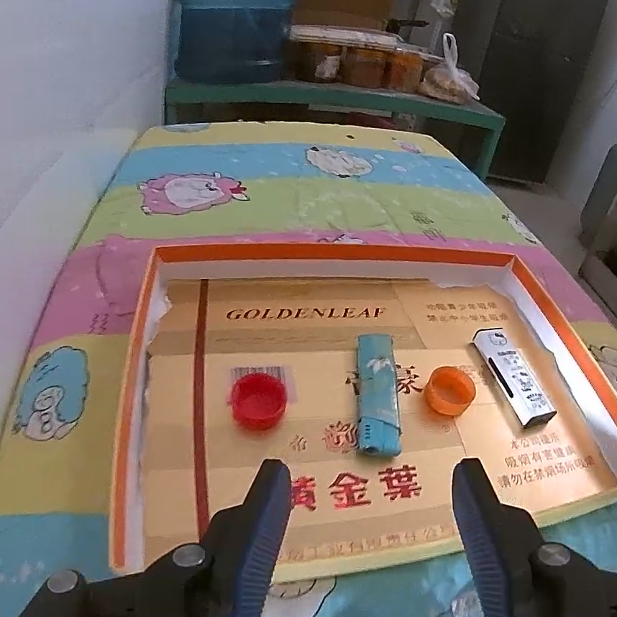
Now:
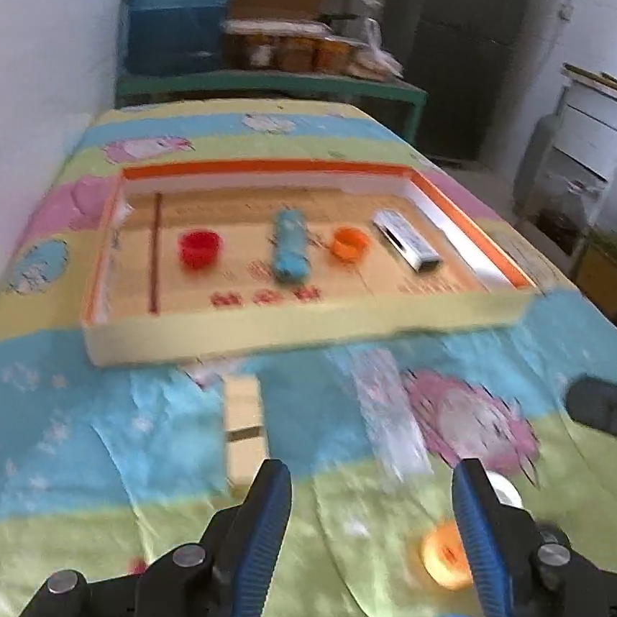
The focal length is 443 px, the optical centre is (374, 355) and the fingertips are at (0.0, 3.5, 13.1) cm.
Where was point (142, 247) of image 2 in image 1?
[183, 385]
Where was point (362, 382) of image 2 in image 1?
out of view
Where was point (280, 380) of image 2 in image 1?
out of view
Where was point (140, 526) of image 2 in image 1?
out of view
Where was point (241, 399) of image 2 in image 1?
out of view
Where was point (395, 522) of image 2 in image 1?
out of view
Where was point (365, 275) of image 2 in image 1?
[466, 436]
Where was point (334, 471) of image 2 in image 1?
out of view
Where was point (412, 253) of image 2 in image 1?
[521, 402]
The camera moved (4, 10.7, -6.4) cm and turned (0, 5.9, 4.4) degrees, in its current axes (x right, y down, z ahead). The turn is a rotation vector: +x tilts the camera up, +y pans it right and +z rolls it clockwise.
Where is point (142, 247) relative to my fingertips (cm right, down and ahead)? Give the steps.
In image 1: (183, 385)
Lens distortion: too large to triangulate
Depth: about 28.6 cm
Right of the camera: about -17.0 cm
Down from the camera: about -7.9 cm
Offset = (right, down, depth) - fingertips = (-17.0, -7.9, 28.6) - (0.0, 3.5, 13.1) = (-17.0, -11.4, 15.5) cm
Would the fingertips close on that exact spot? no
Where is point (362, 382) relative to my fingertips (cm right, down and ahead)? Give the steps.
In image 1: out of view, so can't triangulate
Depth: about 23.2 cm
Right of the camera = (x - centre x) * depth / focal length = (362 - 374) * 23.2 / 443 = -0.6 cm
Down from the camera = (y - centre y) * depth / focal length = (382 - 355) * 23.2 / 443 = 1.4 cm
Offset = (right, down, depth) - fingertips = (-0.6, 1.4, 23.2) - (0.0, 3.5, 13.1) = (-0.6, -2.1, 10.1) cm
Would the fingertips close on that exact spot? no
